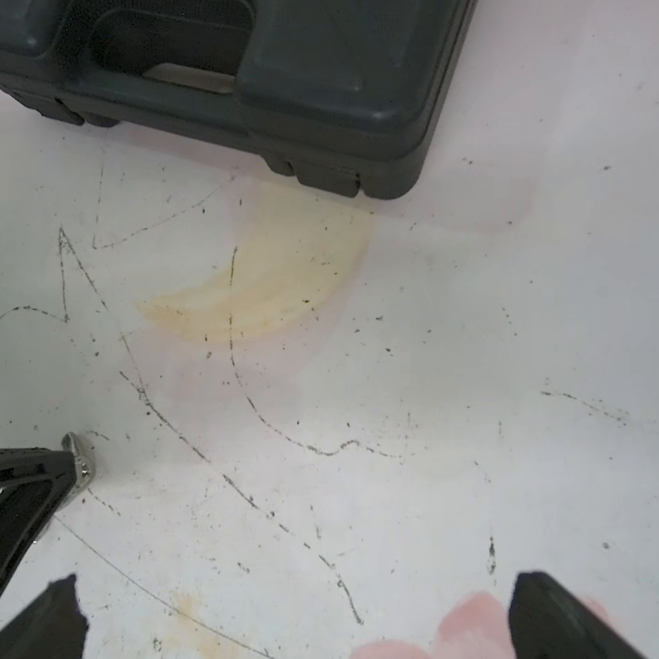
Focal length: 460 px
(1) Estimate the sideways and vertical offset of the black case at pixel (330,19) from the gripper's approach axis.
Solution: right 0.4in, then up 4.3in
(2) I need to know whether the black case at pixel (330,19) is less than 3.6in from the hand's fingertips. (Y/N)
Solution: N
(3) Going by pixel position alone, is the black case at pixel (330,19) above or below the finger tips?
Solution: above
